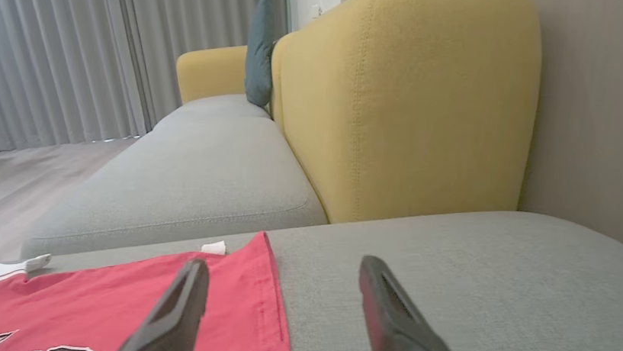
<question>distance pixel <57, 291> and the yellow armchair at <400, 88>
Use m. Return JSON.</question>
<answer>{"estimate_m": 0.50}</answer>
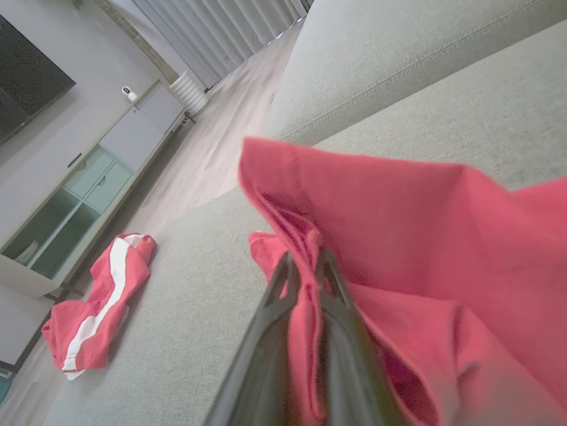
<question>distance pixel <115, 397> and pixel <190, 300>
Use m. Return JSON.</question>
<answer>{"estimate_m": 0.12}</answer>
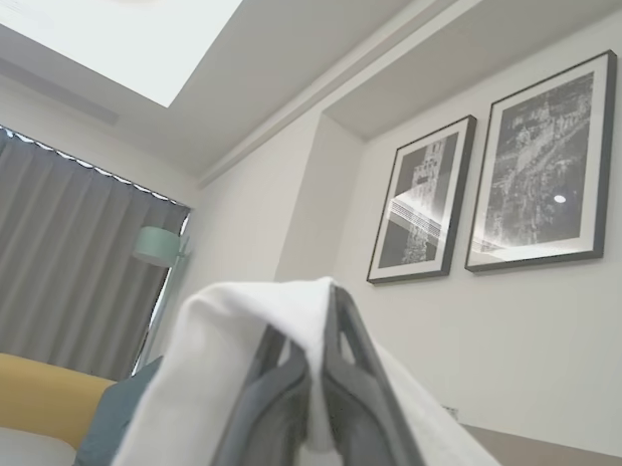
<question>distance the yellow cushion at <21, 394> and pixel <146, 338>
Use m. Return JSON.</question>
<answer>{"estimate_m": 1.23}</answer>
